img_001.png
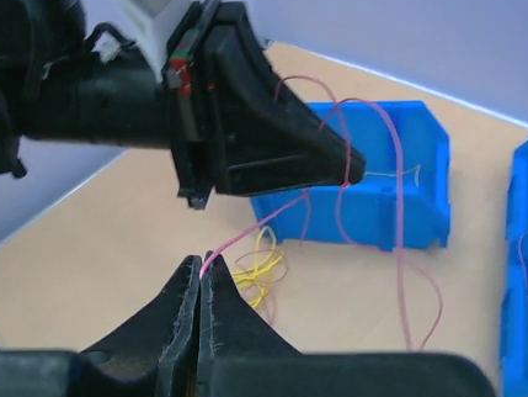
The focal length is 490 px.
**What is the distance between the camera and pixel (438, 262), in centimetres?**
58.0 centimetres

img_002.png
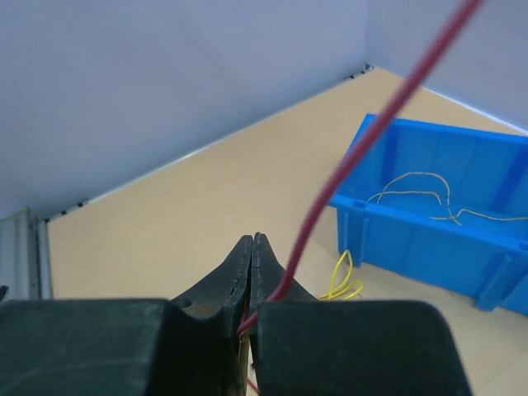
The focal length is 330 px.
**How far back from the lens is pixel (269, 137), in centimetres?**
59.1 centimetres

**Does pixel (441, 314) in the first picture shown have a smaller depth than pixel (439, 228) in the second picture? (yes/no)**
no

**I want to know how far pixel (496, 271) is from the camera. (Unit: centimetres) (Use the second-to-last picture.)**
56.0 centimetres

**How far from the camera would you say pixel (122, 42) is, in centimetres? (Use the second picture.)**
47.5 centimetres

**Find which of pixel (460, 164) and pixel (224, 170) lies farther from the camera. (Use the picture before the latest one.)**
pixel (460, 164)

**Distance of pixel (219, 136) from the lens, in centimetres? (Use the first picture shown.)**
26.0 centimetres

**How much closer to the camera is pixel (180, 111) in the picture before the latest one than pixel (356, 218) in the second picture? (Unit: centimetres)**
7.5 centimetres

